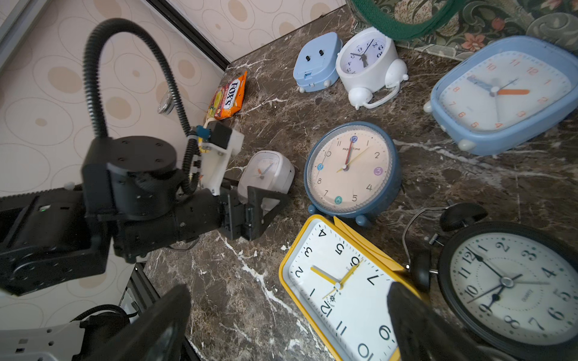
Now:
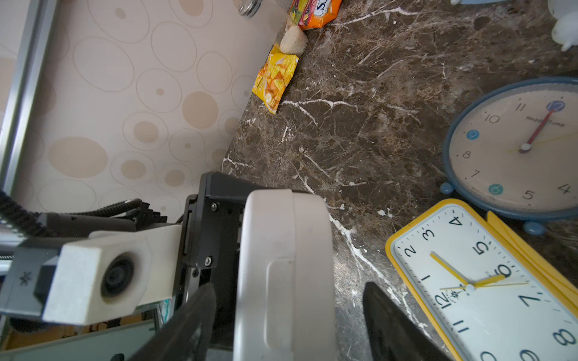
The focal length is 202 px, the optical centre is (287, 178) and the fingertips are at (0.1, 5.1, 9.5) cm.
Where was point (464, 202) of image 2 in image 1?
[320, 215]
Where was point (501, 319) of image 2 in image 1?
[362, 306]
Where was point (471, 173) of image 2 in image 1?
[323, 193]
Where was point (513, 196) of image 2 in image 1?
[347, 202]
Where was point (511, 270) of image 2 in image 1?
[359, 259]
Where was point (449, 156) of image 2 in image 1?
[309, 185]
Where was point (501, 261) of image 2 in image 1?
[352, 254]
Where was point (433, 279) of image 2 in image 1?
[316, 291]
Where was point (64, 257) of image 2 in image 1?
out of view
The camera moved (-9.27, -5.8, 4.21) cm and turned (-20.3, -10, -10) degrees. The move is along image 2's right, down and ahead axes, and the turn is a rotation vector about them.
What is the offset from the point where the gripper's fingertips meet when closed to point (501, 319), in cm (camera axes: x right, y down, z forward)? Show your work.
Same point in image 1: (362, 306)
Lens distortion: small
With the camera's turn undone = (362, 306) rotated by (20.3, 10, 10) degrees = (374, 239)
Shift in x = 374 - 501 = -127 px
Pixels from centre = 374 - 287 = 87 px
Depth = (focal length * move right - pixels from centre * move ahead) / shift = (202 * (-9.27) - 87 * 4.21) / (-127) = (-1872.54 - 366.27) / (-127) = -2238.81 / (-127) = 17.6 cm
Right of the camera ≈ 18.7 cm
Down from the camera ≈ 11.5 cm
From the fingertips = (right, down, depth) - fingertips = (18.7, 11.5, 17.6) - (0.1, 5.1, 9.5) = (18.6, 6.4, 8.1) cm
Would closing now pinch that exact spot? no
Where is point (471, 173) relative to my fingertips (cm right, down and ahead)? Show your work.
Same point in image 1: (323, 193)
Lens distortion: small
With the camera's turn undone = (323, 193) rotated by (20.3, 10, 10) degrees = (366, 129)
Shift in x = 366 - 471 = -105 px
Pixels from centre = 366 - 287 = 79 px
Depth = (focal length * move right - pixels from centre * move ahead) / shift = (202 * (-9.27) - 79 * 4.21) / (-105) = (-1872.54 - 332.59) / (-105) = -2205.13 / (-105) = 21.0 cm
Right of the camera = (x - centre x) * depth / focal length = (471 - 287) * 21.0 / 202 = 19.1 cm
Down from the camera = (y - centre y) * depth / focal length = (173 - 178) * 21.0 / 202 = -0.5 cm
From the fingertips = (right, down, depth) - fingertips = (19.1, -0.5, 21.0) - (0.1, 5.1, 9.5) = (19.0, -5.6, 11.5) cm
Would closing now pinch that exact spot? no
